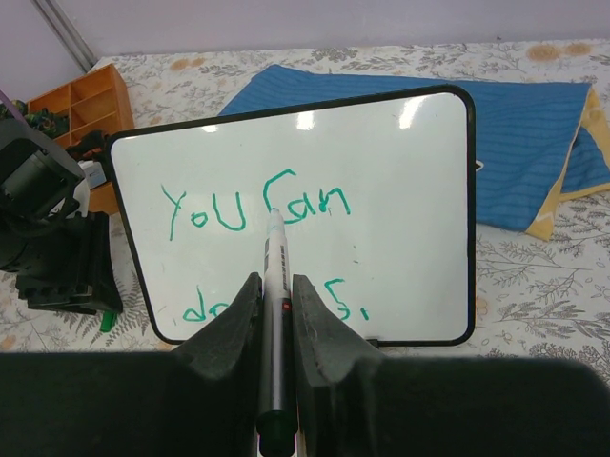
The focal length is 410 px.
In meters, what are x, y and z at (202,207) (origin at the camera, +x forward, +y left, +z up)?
(0.350, 0.088, 0.018)

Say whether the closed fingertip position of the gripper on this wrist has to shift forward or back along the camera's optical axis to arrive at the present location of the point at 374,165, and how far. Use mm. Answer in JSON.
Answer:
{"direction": "forward", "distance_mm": 165}

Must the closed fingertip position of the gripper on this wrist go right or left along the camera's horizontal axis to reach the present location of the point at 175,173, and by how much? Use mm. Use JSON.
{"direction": "left", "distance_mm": 100}

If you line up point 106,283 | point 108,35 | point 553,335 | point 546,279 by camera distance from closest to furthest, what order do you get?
point 553,335
point 546,279
point 106,283
point 108,35

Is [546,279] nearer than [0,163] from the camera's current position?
No

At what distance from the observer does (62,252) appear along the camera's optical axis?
0.384 metres

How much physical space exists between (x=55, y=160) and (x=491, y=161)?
16.71 inches

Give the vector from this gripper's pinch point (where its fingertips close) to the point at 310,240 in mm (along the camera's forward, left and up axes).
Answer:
(194, -13, 10)

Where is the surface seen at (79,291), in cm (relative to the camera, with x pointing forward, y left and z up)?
(38.8, 22.0, -6.2)

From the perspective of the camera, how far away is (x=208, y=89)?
711mm

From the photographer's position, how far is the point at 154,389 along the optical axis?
33mm

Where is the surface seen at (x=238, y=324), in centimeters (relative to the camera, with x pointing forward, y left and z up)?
(9.5, 1.6, -2.2)

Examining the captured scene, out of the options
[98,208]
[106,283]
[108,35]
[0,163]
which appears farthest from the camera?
[108,35]

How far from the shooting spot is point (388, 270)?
0.340m

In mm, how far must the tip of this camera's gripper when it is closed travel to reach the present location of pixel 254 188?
197

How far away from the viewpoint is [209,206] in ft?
1.142

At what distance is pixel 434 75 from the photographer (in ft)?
1.973

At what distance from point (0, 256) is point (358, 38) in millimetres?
597

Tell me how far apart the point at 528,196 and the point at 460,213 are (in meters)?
0.148

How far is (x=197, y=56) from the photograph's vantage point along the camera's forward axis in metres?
0.784

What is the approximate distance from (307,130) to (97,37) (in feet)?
2.543

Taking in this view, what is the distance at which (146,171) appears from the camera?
13.68 inches

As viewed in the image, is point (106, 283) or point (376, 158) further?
point (106, 283)

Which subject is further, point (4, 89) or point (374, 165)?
point (4, 89)

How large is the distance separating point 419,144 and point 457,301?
13.2cm

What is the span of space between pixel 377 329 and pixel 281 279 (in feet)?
0.785

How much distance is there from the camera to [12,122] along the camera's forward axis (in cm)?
30.5
